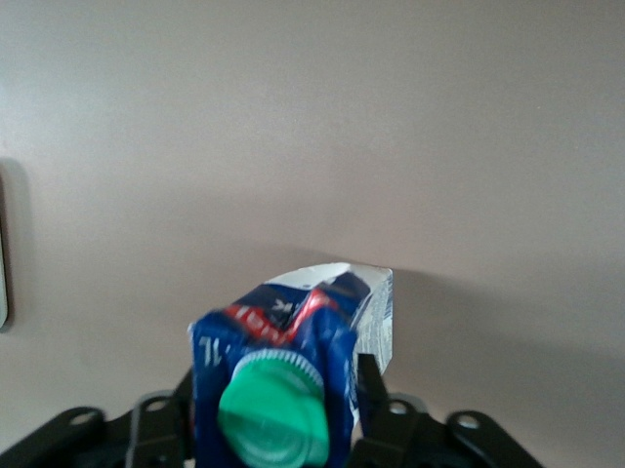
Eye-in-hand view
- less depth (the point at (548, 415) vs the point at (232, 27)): The point at (548, 415).
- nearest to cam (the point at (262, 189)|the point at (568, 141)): The point at (568, 141).
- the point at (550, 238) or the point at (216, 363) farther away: The point at (550, 238).
